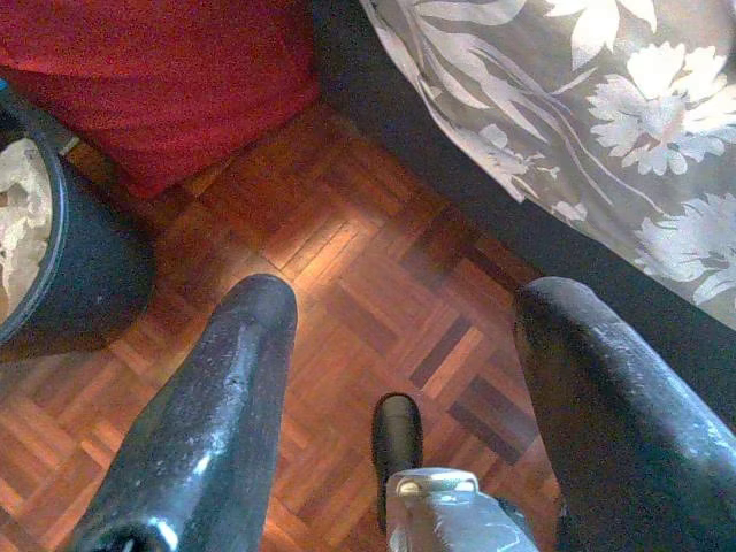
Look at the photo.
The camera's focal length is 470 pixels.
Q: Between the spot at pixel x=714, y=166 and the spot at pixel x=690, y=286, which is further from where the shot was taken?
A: The farther one is the spot at pixel x=690, y=286.
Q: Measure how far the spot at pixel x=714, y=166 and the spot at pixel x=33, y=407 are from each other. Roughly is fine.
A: roughly 0.86 meters
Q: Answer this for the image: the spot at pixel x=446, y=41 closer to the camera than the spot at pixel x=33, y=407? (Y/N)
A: Y
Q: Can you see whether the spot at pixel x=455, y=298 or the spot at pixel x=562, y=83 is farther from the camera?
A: The spot at pixel x=455, y=298 sits farther back.
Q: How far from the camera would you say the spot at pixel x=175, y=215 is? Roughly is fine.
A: That's 0.71 meters.
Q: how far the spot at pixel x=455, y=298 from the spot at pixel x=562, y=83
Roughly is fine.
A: Somewhere around 0.40 meters.
